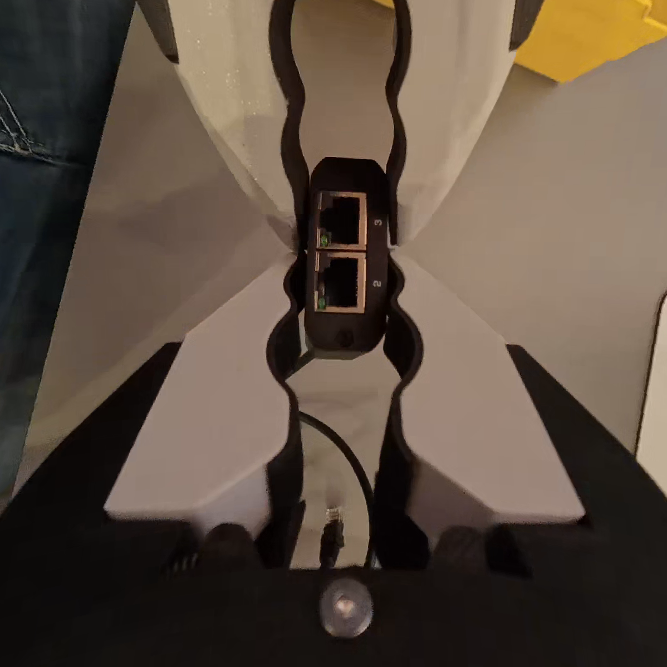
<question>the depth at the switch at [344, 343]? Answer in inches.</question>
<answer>4.5</answer>
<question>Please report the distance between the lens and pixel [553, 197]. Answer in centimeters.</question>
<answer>35.0</answer>
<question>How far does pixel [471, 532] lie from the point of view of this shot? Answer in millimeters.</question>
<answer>62</answer>
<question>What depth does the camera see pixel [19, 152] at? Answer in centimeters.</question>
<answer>27.7</answer>
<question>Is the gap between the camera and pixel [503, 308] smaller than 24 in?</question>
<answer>yes</answer>
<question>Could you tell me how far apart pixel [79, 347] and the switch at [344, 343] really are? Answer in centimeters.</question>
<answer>23.2</answer>
